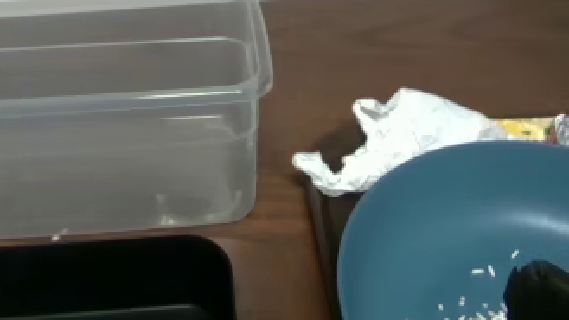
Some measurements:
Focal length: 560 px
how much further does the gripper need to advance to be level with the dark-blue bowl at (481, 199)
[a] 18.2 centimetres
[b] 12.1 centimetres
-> [a] 18.2 centimetres
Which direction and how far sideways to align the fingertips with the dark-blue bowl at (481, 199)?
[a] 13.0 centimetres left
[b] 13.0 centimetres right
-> [b] 13.0 centimetres right
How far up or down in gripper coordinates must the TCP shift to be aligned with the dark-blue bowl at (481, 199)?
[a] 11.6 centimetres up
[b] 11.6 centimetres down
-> [b] 11.6 centimetres down
